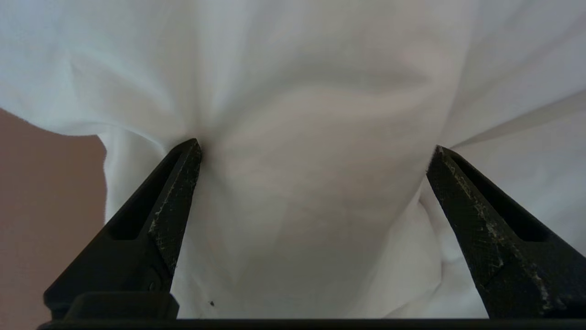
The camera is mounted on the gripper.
**the depth at the spot at (255, 268)?
A. 49.9 cm B. 25.6 cm C. 13.1 cm D. 6.7 cm**
C. 13.1 cm

**the depth at the spot at (470, 191)?
A. 2.6 cm B. 17.3 cm C. 9.2 cm D. 4.9 cm**
C. 9.2 cm

**the depth at the spot at (160, 177)?
A. 9.6 cm B. 19.5 cm**
A. 9.6 cm

**the depth at the spot at (59, 174)?
A. 16.0 cm B. 33.5 cm**
A. 16.0 cm

**the depth at the spot at (40, 178)?
A. 28.3 cm B. 15.9 cm C. 8.9 cm**
B. 15.9 cm

**the depth at the spot at (67, 254)?
A. 31.0 cm B. 17.2 cm C. 55.9 cm D. 9.5 cm**
B. 17.2 cm

